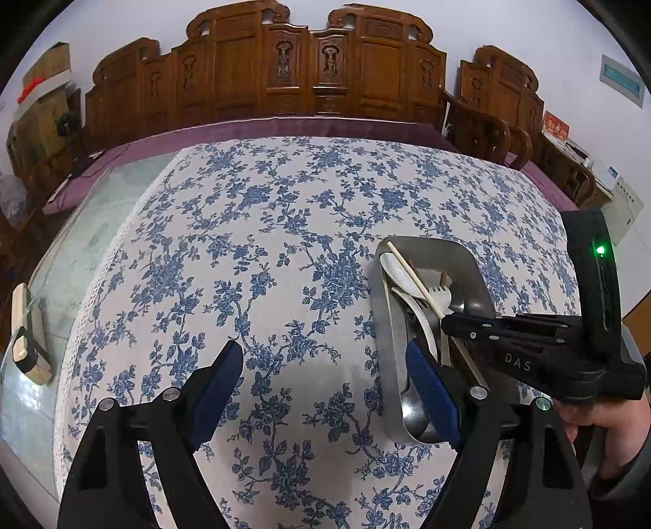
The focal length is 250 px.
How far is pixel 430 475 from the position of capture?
16.1cm

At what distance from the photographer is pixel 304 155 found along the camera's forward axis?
0.49 metres

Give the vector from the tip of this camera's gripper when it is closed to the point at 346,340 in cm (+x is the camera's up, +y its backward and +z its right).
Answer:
(-3.0, -11.6, 2.2)

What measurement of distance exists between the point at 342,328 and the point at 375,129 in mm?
978

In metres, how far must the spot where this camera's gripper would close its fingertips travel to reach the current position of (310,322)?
0.13

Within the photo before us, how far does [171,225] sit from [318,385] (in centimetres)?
32.4

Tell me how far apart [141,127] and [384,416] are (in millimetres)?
1608

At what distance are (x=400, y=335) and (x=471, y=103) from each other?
1447mm

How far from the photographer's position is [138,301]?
0.832ft

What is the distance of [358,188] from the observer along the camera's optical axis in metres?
0.42

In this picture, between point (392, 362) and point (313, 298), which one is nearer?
point (392, 362)

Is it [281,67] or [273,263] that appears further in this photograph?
[281,67]

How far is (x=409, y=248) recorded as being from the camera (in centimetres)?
28.1

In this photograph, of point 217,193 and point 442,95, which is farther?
point 442,95

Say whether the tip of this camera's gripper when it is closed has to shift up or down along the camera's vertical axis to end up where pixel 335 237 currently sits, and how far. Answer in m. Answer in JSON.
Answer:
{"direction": "up", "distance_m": 0.089}

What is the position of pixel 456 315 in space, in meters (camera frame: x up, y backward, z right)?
(-0.034, -0.198, 0.116)

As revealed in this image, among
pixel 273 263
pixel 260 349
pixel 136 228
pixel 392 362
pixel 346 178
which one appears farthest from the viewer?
pixel 346 178

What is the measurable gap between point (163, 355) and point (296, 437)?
0.532 ft

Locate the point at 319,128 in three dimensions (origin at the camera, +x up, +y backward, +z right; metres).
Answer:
(0.603, -0.889, -0.024)

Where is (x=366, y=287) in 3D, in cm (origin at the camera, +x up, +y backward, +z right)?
(-1.2, -28.9, 4.9)

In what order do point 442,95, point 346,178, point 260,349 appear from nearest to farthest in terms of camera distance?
point 260,349 < point 346,178 < point 442,95

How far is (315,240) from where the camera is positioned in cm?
32.9

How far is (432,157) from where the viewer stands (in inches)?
21.42

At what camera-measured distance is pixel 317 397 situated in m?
0.21

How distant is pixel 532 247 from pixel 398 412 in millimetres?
440

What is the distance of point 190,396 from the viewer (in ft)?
0.23

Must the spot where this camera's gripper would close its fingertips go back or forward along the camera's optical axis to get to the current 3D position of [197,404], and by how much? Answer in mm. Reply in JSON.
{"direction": "back", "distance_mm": 63}
